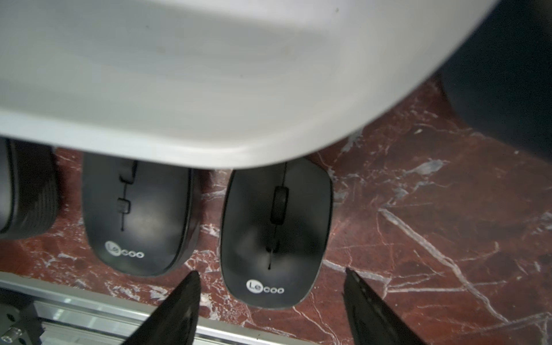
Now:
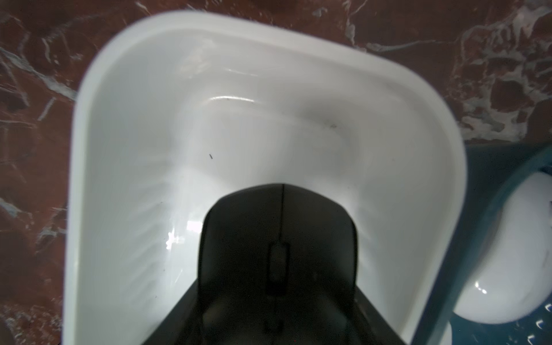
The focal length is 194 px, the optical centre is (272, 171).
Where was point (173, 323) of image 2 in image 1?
on the gripper
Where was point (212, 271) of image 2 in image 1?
moved
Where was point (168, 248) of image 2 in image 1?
out of view
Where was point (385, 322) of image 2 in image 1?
on the gripper
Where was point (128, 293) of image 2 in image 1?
out of view
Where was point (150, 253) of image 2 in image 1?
out of view
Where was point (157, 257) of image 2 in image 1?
out of view
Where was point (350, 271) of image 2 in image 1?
moved
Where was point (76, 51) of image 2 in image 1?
out of view
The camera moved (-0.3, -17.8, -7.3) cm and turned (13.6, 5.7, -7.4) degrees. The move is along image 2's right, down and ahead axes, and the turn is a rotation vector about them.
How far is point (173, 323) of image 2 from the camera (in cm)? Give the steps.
In image 1: it moves with the camera, so can't triangulate
Depth by eye ~ 6.3 cm
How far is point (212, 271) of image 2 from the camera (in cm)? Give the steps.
In image 1: it moved, so can't triangulate
Depth by eye ~ 6.8 cm
